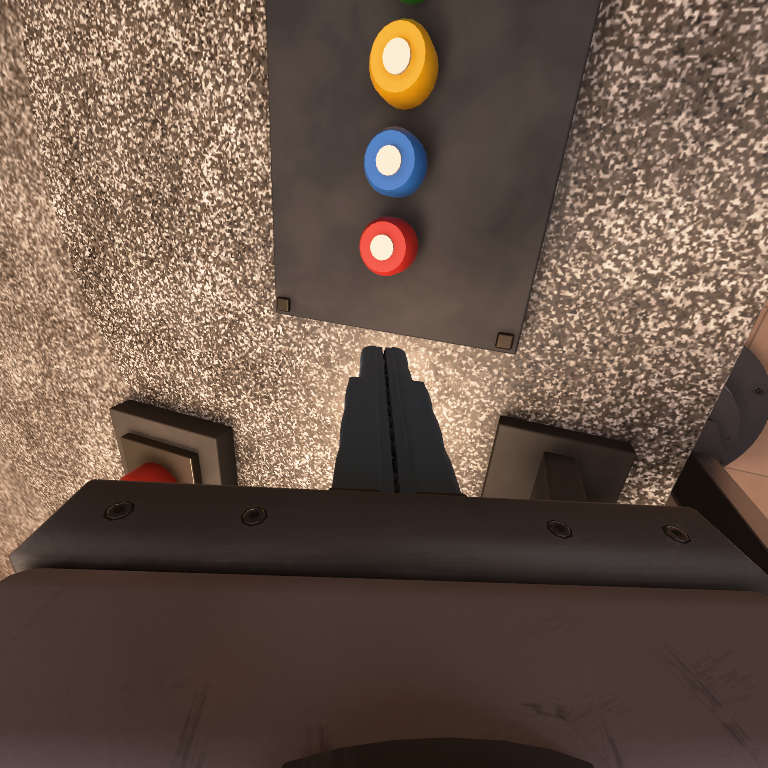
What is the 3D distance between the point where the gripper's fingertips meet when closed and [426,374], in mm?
123

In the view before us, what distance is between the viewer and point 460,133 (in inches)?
9.17

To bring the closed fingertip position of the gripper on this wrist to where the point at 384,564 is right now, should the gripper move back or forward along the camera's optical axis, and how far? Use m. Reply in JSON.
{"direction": "back", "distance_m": 0.146}

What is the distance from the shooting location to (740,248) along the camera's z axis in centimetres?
23.0

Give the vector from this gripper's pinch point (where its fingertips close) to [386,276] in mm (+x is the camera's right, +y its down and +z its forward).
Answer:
(3, -71, 72)

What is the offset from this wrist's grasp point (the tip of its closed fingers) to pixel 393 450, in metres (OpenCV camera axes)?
(0.004, 0.030, -0.093)

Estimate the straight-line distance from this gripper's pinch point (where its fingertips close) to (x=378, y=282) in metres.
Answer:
0.102

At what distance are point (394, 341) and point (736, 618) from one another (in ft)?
0.915

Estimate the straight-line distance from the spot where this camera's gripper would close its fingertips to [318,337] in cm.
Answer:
15.3

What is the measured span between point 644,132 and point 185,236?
1.193 ft

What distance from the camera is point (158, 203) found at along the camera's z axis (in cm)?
34.6

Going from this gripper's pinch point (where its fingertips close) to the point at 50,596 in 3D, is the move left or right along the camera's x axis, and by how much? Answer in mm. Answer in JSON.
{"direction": "left", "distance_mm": 45}

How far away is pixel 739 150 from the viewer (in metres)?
0.214

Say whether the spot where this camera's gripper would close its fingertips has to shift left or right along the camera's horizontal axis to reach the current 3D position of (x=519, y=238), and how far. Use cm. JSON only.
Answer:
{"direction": "right", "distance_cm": 8.9}

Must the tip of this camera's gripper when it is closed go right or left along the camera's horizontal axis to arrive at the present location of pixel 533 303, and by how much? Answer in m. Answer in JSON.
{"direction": "right", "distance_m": 0.112}

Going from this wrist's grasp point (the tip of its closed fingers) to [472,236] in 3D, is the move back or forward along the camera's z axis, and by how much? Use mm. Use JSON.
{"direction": "forward", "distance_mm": 44}

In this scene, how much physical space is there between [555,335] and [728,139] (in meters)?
0.141

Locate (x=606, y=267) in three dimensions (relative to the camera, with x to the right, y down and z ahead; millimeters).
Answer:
(151, -79, 255)

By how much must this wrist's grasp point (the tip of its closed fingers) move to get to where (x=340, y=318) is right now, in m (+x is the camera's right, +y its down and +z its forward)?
(-0.034, -0.044, 0.097)

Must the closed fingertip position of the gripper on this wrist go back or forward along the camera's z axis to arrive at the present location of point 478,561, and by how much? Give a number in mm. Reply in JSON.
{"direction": "back", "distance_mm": 143}
